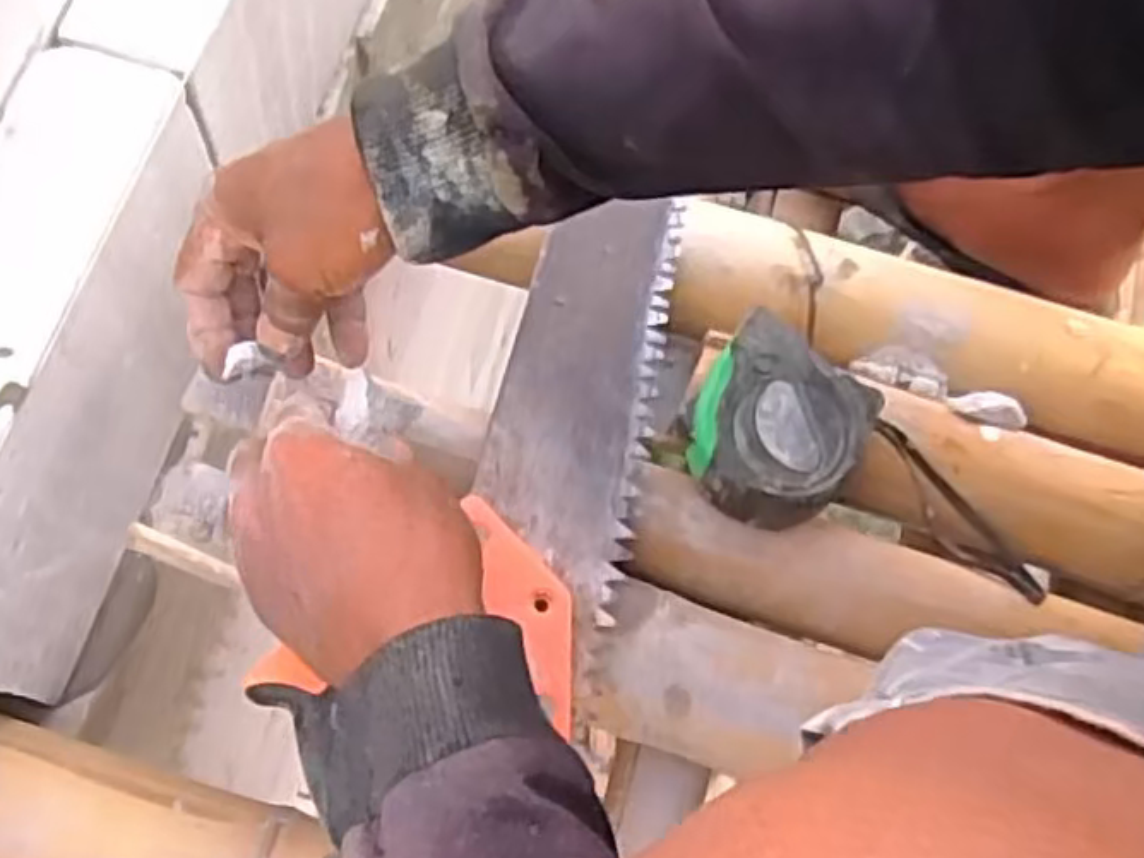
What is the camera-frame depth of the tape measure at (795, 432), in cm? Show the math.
Edges: (826, 359), (719, 509)
Actual size across the view ~ 8.3 cm
Size in the image = sqrt((826 - 719)**2 + (509 - 359)**2) = 184 px
Focal length ~ 1100 px
Distance from the camera = focal length * actual size / size in the image = 1100 * 8.3 / 184 = 49.6 cm
